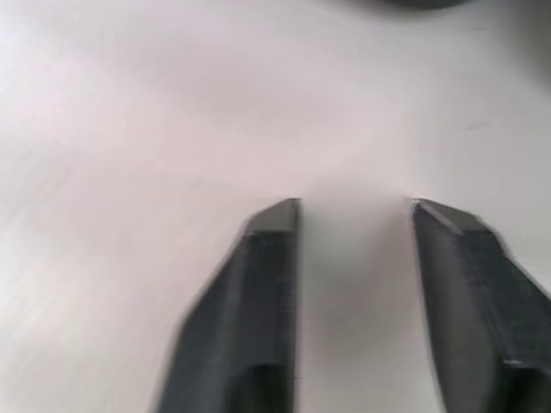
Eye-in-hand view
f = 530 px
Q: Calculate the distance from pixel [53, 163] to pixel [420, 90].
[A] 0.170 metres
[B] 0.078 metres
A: [B]
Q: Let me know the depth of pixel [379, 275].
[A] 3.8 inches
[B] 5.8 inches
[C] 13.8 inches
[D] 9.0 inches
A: [A]
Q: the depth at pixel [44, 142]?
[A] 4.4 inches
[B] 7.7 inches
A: [A]
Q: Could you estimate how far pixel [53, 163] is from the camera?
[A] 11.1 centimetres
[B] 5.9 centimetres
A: [A]
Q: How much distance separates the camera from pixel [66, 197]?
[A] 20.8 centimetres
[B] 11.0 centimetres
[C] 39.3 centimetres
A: [B]
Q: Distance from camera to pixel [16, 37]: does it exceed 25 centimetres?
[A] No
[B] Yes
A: [A]
